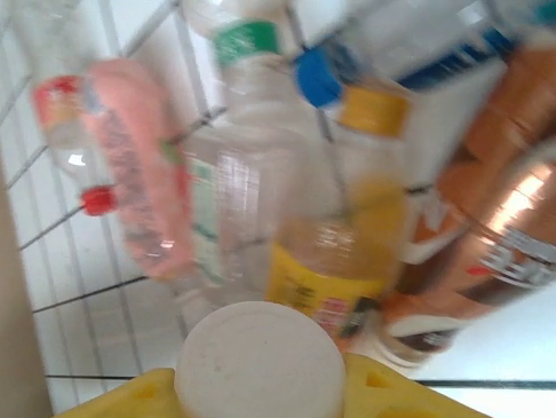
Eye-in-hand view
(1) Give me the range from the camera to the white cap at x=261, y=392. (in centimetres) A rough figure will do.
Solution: 7
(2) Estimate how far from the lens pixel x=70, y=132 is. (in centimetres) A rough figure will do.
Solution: 40
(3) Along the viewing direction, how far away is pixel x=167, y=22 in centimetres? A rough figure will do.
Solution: 36
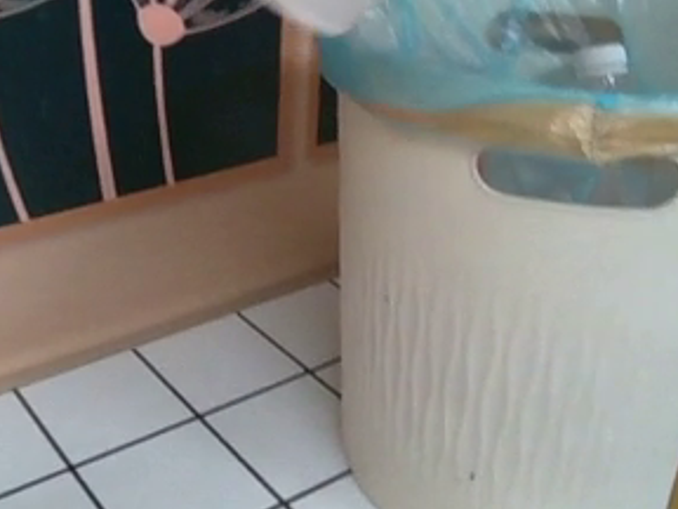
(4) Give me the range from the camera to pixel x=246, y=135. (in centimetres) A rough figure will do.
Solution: 78
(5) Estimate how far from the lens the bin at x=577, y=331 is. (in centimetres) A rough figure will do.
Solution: 46
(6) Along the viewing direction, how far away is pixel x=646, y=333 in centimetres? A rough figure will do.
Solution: 46
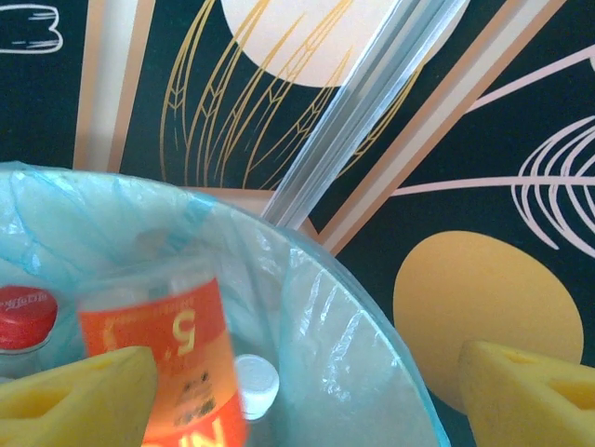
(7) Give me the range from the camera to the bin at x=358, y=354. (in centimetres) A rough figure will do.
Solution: 18
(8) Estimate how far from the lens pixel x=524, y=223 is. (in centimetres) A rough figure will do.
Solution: 31
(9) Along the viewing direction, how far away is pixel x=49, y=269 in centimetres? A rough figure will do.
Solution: 17
